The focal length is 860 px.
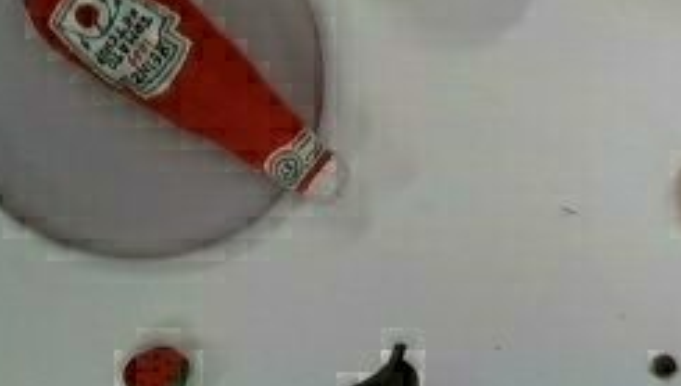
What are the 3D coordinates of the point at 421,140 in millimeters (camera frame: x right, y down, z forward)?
(53, -35, 568)

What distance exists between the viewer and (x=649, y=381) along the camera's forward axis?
0.533 metres

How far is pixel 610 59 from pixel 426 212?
159mm

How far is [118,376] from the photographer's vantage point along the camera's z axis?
579 millimetres

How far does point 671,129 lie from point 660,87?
0.029 m

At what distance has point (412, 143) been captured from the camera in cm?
56.8

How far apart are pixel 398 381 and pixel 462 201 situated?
42.6 centimetres

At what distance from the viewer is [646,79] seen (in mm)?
555

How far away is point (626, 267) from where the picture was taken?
54.6 cm

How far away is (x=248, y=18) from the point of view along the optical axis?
550 millimetres

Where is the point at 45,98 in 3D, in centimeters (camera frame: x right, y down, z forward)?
(-18.2, -5.8, 56.8)

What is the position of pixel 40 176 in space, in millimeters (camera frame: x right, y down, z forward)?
(-187, -10, 571)

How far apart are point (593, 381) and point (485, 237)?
4.64 inches

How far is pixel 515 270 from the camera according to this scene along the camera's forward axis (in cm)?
55.4

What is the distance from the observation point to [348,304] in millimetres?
562

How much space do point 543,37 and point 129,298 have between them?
0.322 m

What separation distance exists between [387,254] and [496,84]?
13.3 centimetres

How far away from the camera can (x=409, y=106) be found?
1.872 feet
